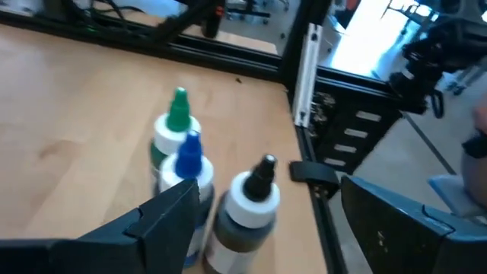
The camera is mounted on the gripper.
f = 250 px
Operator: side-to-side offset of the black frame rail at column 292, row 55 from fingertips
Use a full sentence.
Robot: The sideways correction needed to align the end effector with the black frame rail at column 292, row 55 is 2.5 inches right.
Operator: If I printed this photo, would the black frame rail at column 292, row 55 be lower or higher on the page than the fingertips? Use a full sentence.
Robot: In the photo, the black frame rail at column 292, row 55 appears higher than the fingertips.
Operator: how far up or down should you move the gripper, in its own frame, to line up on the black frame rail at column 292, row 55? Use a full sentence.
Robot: Seen from the wrist camera, the black frame rail at column 292, row 55 sits off the gripper axis vertically, at 1.9 inches up.
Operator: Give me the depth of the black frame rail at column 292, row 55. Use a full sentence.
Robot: The camera is separated from the black frame rail at column 292, row 55 by 15.7 inches.
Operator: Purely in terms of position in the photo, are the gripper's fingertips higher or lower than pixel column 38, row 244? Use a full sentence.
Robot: In the photo, the gripper's fingertips appear higher than pixel column 38, row 244.
